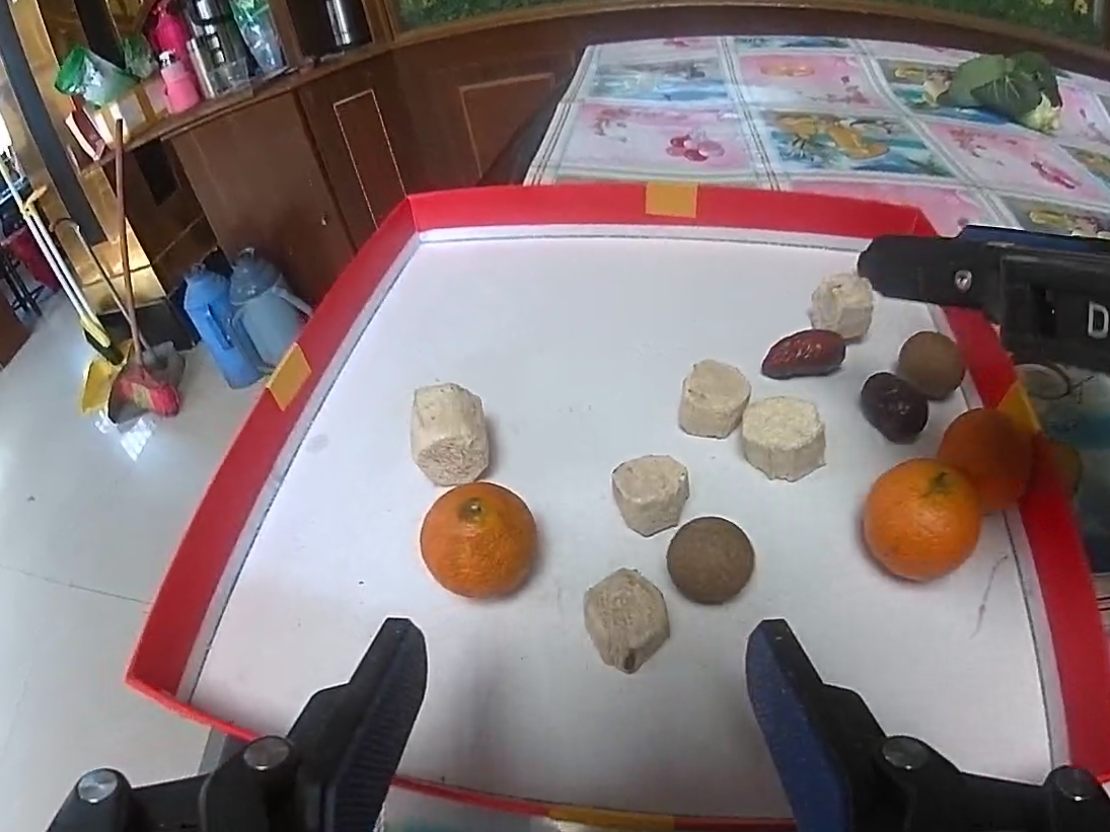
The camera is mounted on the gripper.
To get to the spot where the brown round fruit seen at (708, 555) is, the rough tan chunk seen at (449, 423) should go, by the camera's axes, 2.8 in right, 1.4 in down and 1.0 in back.
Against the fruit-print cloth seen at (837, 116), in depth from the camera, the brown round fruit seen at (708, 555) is closer.
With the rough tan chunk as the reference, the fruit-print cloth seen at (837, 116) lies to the right in the picture.
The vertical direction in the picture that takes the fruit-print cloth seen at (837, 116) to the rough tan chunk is down.
